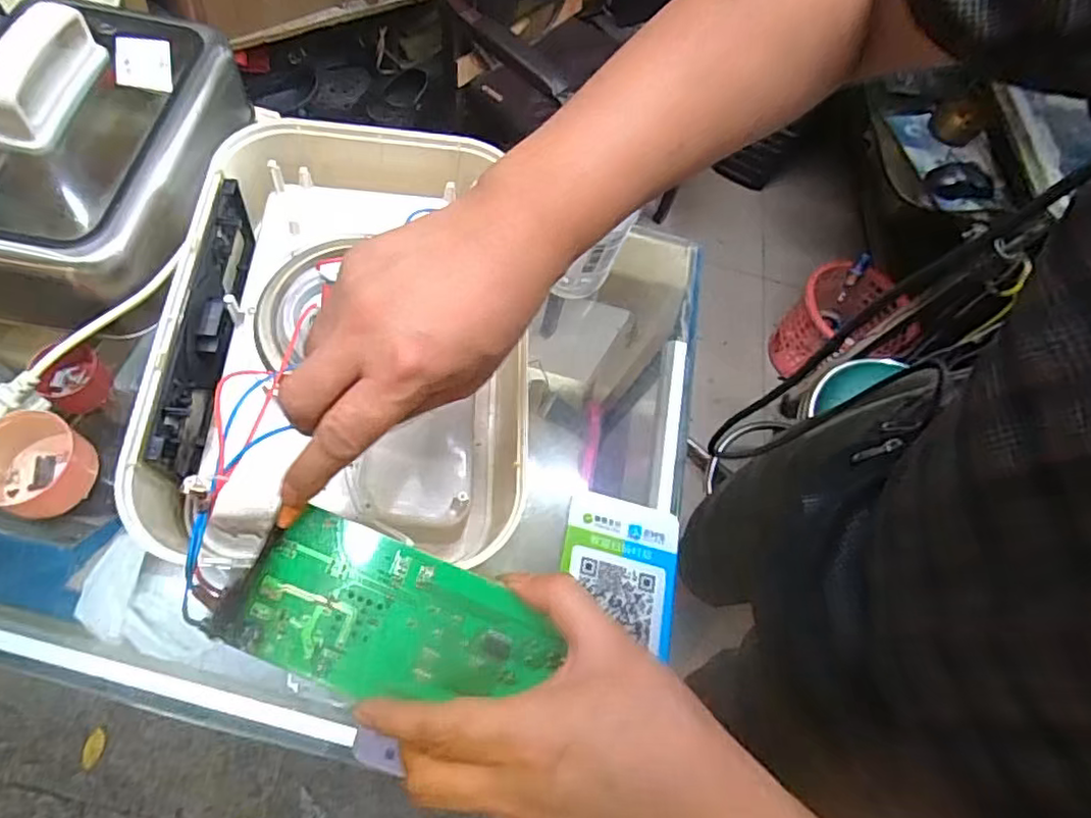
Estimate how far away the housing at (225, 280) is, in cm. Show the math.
Edge pixels: (251, 126), (251, 554)
Actual size: about 32.5 cm
Size in the image = 554 - 126 = 428 px
Focal length: about 630 px
Depth = focal length * actual size / size in the image = 630 * 32.5 / 428 = 47.8 cm
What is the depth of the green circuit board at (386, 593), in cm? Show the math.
Edge pixels: (255, 558), (544, 682)
Actual size: about 15.8 cm
Size in the image = sqrt((544 - 255)^2 + (682 - 558)^2) = 314 px
Depth = focal length * actual size / size in the image = 630 * 15.8 / 314 = 31.7 cm
